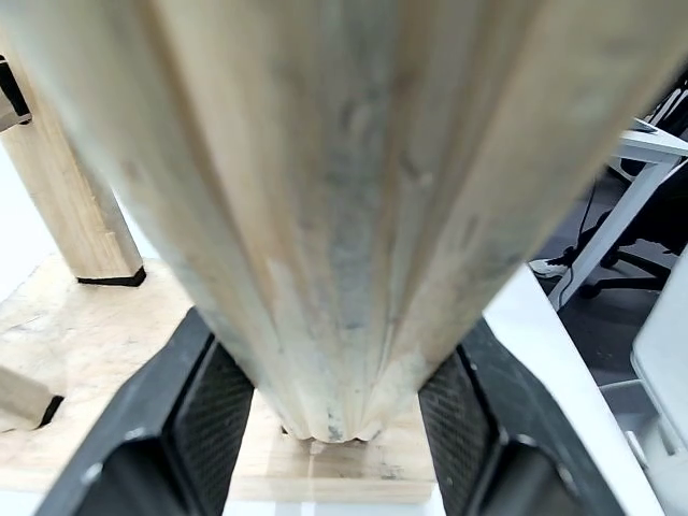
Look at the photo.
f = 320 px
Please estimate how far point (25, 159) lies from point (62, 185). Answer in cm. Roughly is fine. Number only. 2
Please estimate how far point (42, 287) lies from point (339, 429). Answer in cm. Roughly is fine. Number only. 23
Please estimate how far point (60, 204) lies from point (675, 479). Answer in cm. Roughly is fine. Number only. 36
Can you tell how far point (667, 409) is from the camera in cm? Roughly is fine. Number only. 17
